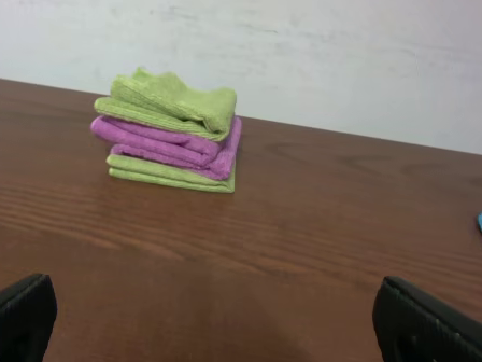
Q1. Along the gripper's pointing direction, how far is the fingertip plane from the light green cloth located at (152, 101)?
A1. 311 mm

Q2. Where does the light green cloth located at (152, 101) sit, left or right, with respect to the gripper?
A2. left

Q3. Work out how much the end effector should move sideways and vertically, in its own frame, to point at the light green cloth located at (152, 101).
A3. left by 66 mm, then down by 32 mm

